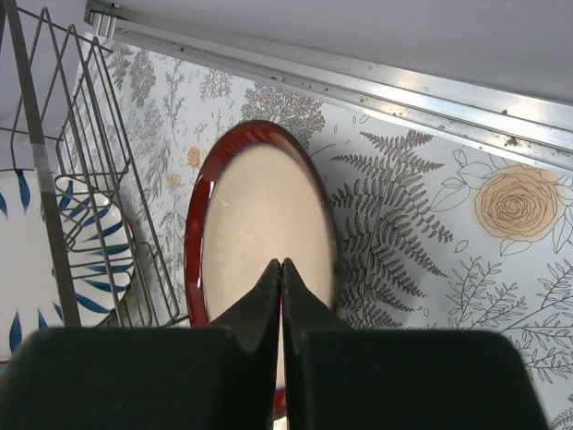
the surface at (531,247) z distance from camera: 192 millimeters.
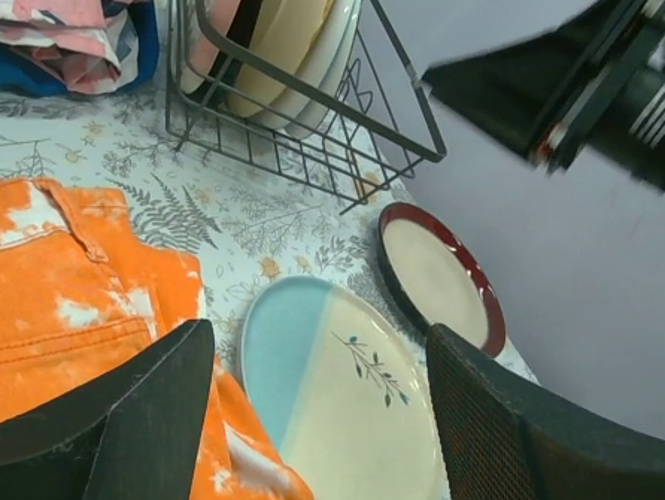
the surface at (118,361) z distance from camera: 298 millimeters.
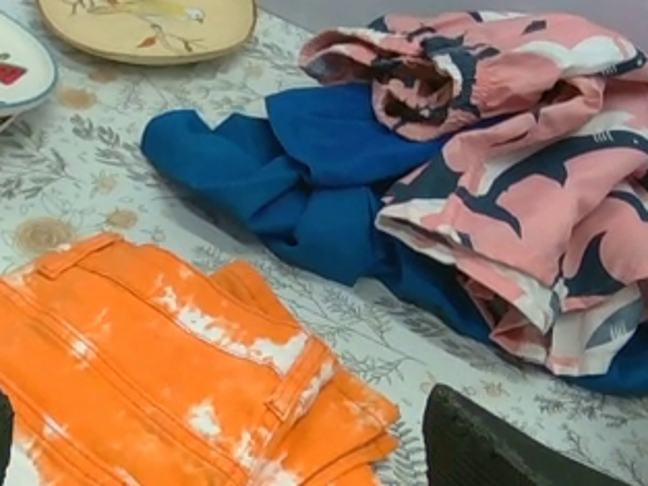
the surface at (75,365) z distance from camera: 415 millimeters.
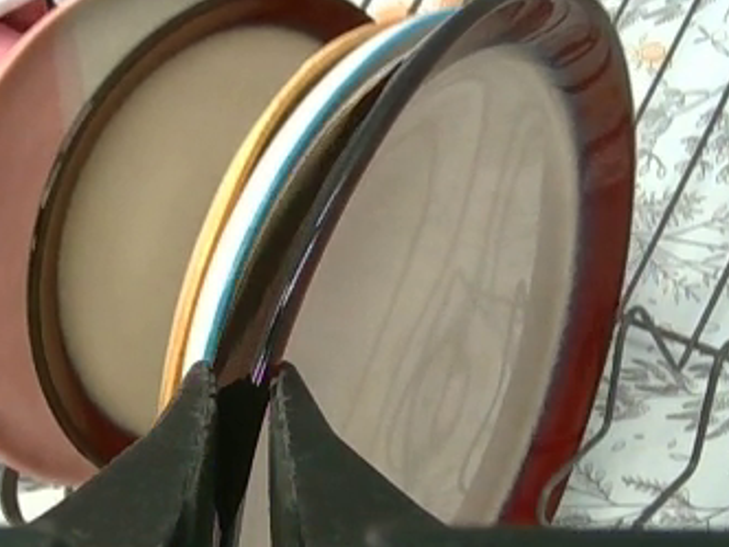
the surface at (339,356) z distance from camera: 203 millimeters.
